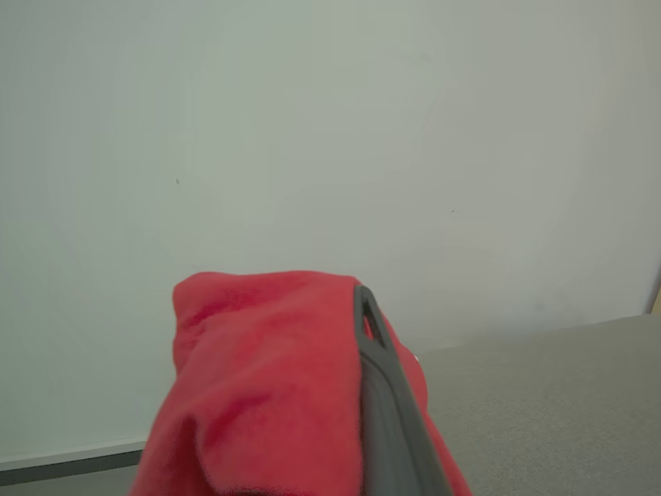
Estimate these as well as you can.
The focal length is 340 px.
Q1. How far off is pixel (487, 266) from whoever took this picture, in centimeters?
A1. approx. 73.8 centimeters

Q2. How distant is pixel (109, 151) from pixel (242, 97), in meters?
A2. approx. 0.219 meters

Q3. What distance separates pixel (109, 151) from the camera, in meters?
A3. approx. 0.545 meters

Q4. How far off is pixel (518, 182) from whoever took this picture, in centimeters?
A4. approx. 69.4 centimeters

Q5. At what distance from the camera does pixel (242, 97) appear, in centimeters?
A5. approx. 56.2 centimeters

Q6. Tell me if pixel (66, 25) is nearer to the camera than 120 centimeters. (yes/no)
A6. yes

